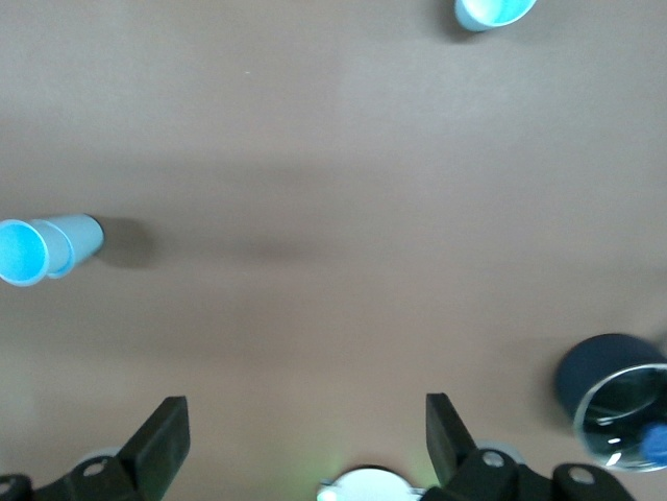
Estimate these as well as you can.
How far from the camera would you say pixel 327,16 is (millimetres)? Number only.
486
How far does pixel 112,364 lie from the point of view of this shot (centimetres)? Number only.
67.4
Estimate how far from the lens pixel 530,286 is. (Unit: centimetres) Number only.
57.4
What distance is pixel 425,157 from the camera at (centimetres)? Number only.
52.9
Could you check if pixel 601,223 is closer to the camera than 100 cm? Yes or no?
Yes
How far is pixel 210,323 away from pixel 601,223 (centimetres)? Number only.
58.3
